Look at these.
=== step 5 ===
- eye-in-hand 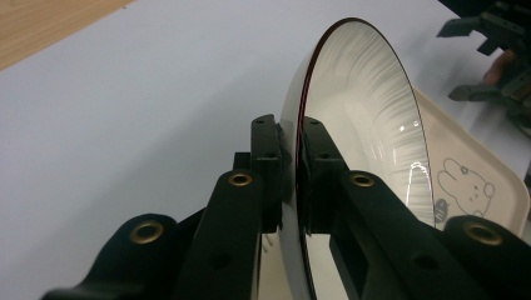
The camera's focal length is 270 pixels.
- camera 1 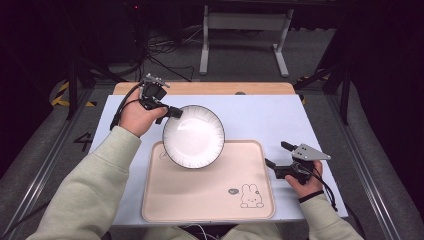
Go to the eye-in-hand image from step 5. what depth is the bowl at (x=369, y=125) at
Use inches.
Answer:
7.6 inches, roughly.
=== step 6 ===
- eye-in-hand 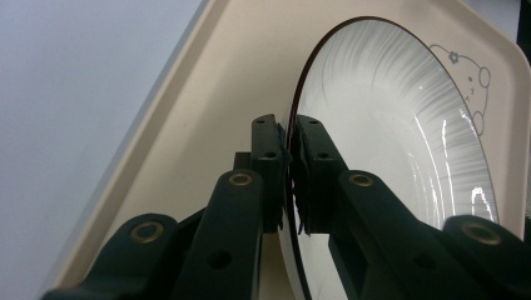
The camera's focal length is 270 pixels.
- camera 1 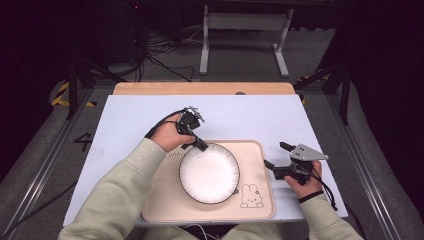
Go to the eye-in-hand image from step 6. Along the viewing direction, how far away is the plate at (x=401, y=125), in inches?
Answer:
The plate at (x=401, y=125) sits about 7.5 inches away.
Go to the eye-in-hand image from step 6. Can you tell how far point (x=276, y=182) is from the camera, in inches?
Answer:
Somewhere near 3.4 inches.
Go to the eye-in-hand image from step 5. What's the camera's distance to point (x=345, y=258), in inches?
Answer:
The depth is 3.0 inches.
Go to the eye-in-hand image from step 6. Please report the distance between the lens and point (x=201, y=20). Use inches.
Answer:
Point (x=201, y=20) sits about 5.8 inches away.
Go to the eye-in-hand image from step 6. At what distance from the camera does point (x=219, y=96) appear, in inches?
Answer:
Somewhere near 6.1 inches.
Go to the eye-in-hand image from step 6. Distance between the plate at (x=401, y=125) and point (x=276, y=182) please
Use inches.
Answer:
It's about 5.6 inches.
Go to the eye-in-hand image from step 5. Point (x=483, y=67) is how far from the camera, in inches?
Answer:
Point (x=483, y=67) sits about 16.5 inches away.
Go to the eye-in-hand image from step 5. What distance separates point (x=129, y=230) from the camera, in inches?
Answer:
Approximately 2.4 inches.
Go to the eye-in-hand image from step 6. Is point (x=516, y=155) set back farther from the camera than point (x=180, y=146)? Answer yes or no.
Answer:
yes
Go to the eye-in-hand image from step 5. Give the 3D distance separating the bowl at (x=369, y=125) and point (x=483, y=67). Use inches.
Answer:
I get 14.4 inches.
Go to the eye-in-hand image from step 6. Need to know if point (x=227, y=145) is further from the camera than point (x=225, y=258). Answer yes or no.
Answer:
yes
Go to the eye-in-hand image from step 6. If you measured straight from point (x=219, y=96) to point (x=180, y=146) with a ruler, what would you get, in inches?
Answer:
roughly 1.4 inches
